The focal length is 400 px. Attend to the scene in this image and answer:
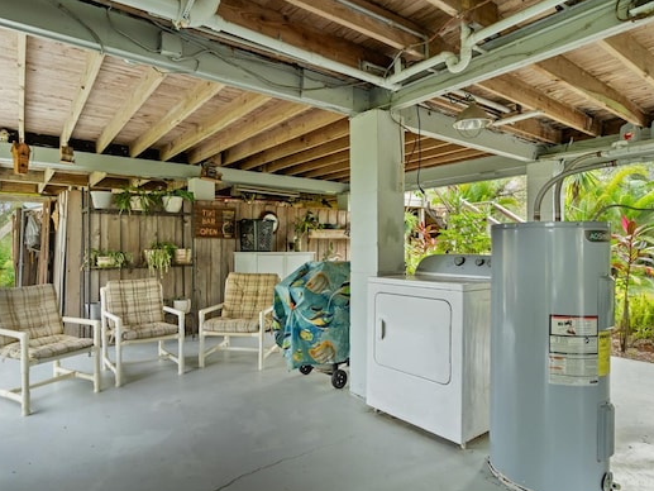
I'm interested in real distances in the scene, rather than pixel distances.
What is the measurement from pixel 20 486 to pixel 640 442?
3.95 m

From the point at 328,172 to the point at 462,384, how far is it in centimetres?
553

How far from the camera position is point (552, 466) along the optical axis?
2132 mm

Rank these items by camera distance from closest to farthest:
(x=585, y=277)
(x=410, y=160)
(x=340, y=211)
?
(x=585, y=277)
(x=410, y=160)
(x=340, y=211)

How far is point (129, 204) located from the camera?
18.0 feet

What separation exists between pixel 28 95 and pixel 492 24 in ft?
13.3

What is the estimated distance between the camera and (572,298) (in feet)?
6.91

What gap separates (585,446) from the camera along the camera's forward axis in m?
2.10

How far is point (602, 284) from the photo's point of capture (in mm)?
2125

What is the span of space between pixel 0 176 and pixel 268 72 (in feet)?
20.5

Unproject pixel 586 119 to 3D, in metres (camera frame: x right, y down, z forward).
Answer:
(2.93, -1.42, 4.60)

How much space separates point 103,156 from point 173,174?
96 centimetres

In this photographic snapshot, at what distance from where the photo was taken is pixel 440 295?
271cm

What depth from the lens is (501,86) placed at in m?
3.48

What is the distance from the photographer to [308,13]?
102 inches

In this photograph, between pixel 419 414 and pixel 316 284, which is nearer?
pixel 419 414

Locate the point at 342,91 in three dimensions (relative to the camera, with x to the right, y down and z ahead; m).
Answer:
(0.13, -1.33, 3.50)

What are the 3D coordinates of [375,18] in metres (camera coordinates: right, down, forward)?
(0.30, -1.43, 2.55)

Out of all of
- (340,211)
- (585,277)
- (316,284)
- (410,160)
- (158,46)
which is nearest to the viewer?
(585,277)

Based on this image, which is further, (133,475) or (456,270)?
(456,270)

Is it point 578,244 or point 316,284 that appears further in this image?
point 316,284

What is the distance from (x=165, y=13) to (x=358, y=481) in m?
2.73

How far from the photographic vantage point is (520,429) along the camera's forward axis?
7.28 ft
